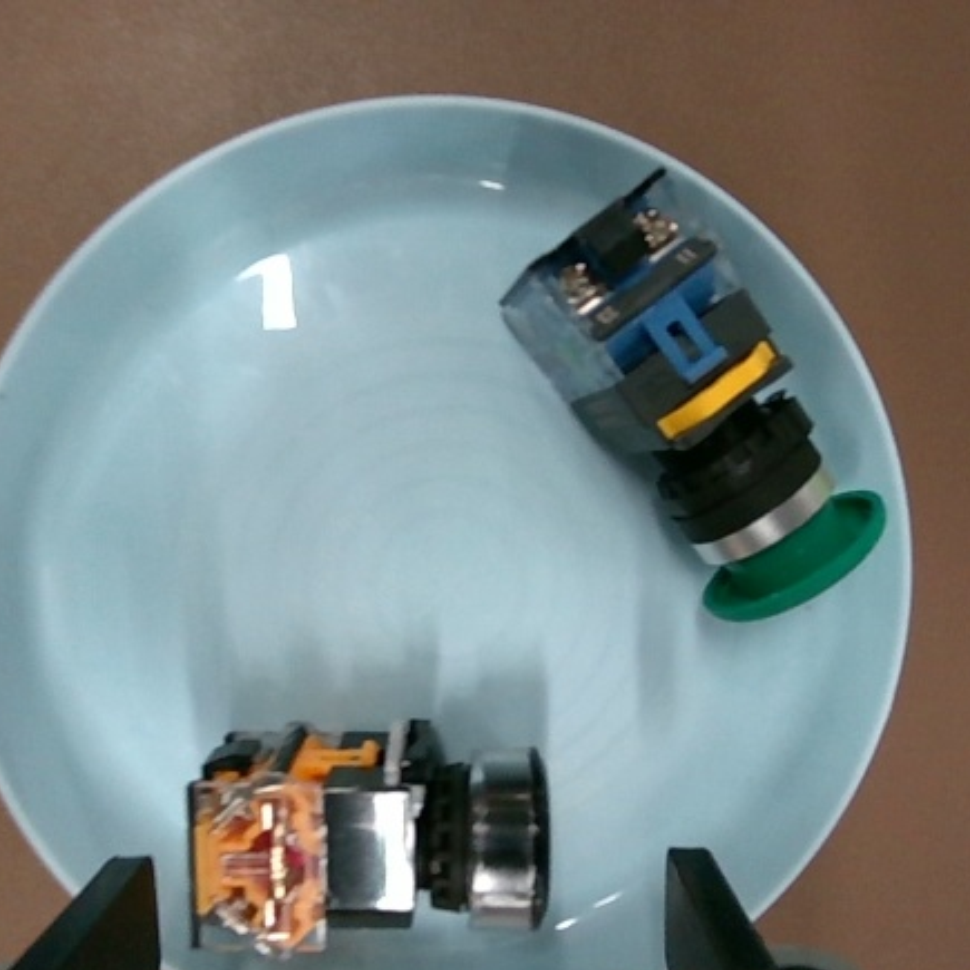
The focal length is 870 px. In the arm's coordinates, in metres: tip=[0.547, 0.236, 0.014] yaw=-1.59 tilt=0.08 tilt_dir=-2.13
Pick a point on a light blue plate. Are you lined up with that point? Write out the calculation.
Light blue plate: at (277, 485)
Going straight down, the gripper lands at: (416, 871)
Gap right in the image: about -0.026 m
Gap up in the image: about 0.073 m
Image right, in the arm's axes = (cos(yaw), sin(yaw)) = (cos(-1.59), sin(-1.59)) = (-0.019, -1.000)
Image up, in the arm's axes = (-sin(yaw), cos(yaw)) = (1.000, -0.019)
Move = gap right * image right + gap up * image up = -0.026 * (-0.019, -1.000) + 0.073 * (1.000, -0.019) = (0.073, 0.025) m
Goal = tip + move = (0.547, 0.236) + (0.073, 0.025) = (0.620, 0.261) m
Distance to move = sqrt(0.073^2 + 0.025^2) = 0.077 m
Lined up (within 0.02 m)? 0.077 >= 0.02, so no
